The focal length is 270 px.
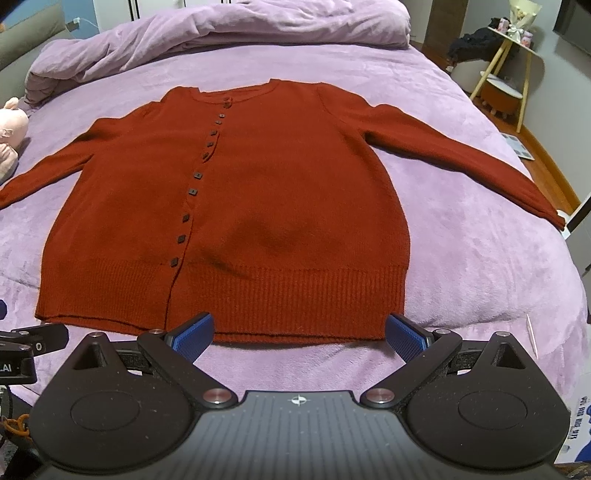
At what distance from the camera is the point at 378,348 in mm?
243

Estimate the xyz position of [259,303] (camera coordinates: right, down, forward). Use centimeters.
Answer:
(-3.7, 4.9, 25.3)

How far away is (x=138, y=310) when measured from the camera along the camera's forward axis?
24.3 centimetres

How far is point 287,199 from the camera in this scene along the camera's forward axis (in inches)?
12.39

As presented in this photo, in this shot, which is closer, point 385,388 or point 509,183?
point 385,388

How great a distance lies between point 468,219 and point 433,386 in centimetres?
31.4

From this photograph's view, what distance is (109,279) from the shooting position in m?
0.26

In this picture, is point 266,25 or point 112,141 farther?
point 266,25

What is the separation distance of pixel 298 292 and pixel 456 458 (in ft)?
0.74

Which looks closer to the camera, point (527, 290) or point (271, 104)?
point (527, 290)

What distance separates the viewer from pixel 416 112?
1.539 ft

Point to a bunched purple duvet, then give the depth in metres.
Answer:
[221,33], 0.703 metres

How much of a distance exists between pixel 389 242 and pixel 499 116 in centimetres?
239.7

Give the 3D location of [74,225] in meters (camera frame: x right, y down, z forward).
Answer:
(-0.326, -0.037, 0.297)

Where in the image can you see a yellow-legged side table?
[528,81]

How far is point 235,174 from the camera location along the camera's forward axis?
0.34 metres

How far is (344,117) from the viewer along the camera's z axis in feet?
1.40

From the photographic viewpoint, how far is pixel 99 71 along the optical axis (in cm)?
67.7

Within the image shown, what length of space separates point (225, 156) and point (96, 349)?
0.34 meters
